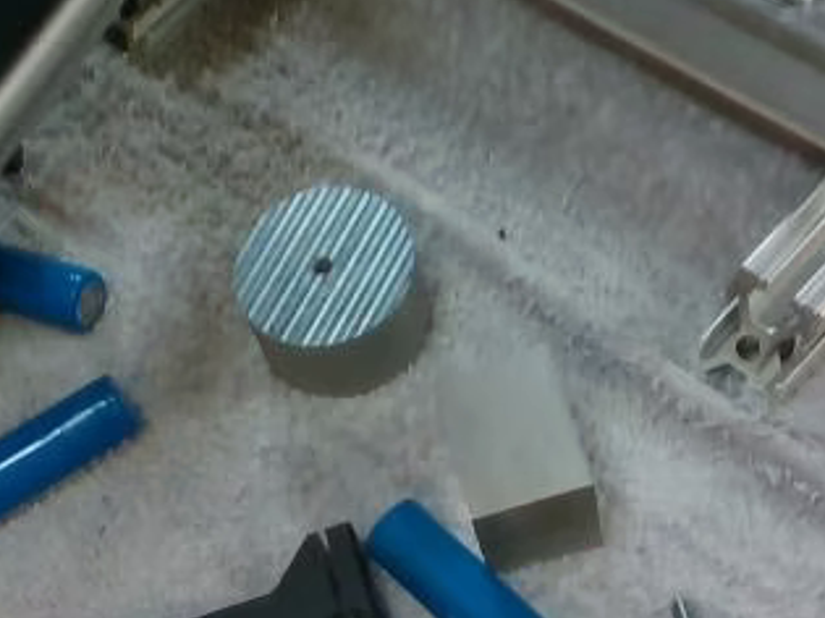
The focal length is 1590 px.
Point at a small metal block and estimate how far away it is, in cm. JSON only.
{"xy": [328, 286], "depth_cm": 41.6}
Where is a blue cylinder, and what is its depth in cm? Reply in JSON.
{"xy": [485, 614], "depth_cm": 37.9}
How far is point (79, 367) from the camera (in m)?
0.455
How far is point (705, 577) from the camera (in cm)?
38.6
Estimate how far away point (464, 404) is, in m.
0.380
